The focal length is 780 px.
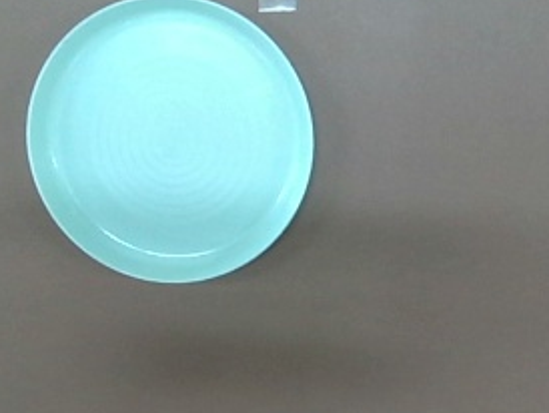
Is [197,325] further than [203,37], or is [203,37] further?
[197,325]

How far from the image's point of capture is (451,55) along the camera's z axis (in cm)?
51.0

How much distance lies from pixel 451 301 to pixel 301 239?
4.48 inches

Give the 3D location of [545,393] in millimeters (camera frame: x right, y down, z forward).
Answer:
(195, 135, 549)

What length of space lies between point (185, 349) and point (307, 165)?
6.21 inches

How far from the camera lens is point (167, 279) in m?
0.525

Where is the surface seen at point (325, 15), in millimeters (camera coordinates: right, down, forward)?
(33, -121, 506)

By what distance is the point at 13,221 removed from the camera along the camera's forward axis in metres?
0.531

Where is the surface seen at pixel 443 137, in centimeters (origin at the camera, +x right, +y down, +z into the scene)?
(11.2, -4.5, 51.9)

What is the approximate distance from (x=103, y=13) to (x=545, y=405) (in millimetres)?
405

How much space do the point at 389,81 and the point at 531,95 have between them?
94 mm

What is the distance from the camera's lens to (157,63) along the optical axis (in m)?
0.509

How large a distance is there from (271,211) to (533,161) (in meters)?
0.178

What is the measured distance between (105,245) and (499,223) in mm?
269

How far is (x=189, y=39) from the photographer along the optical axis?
50.6cm

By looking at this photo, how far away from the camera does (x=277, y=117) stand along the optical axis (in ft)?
1.686

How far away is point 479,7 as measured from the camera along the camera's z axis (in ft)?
1.655

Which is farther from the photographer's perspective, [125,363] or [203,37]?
[125,363]

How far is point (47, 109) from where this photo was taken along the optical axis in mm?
508

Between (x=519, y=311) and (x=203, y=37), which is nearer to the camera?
(x=203, y=37)

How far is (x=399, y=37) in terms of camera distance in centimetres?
50.8
